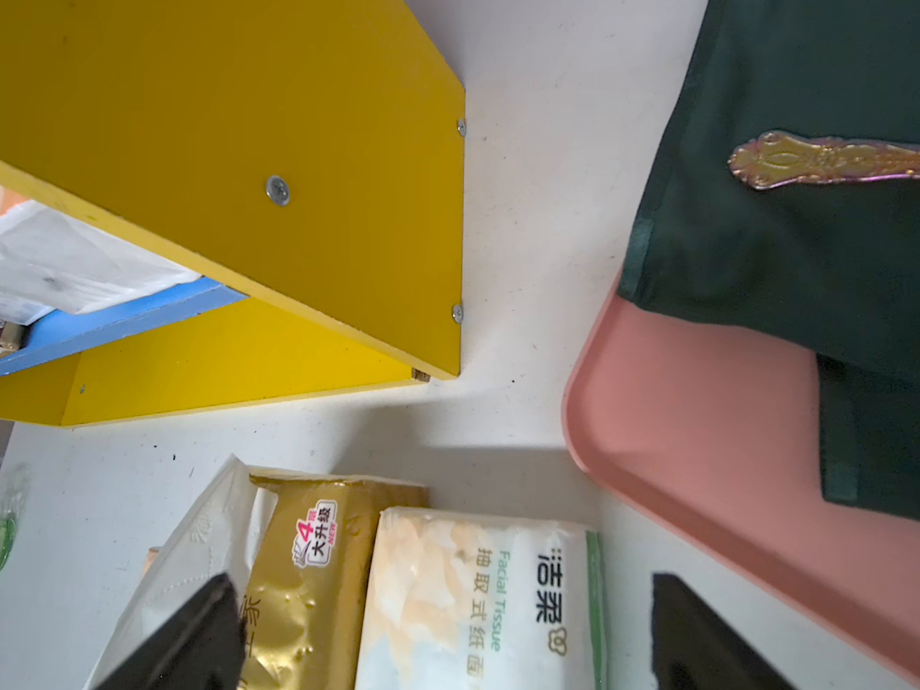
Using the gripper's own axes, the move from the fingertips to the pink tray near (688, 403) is 0.105 m right, 0.030 m down and 0.106 m forward.
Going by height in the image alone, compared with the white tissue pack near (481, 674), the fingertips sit higher.
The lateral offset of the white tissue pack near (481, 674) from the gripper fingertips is 0.014 m right.
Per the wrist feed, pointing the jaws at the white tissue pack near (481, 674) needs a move down.
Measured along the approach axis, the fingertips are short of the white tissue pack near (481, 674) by 0.035 m.
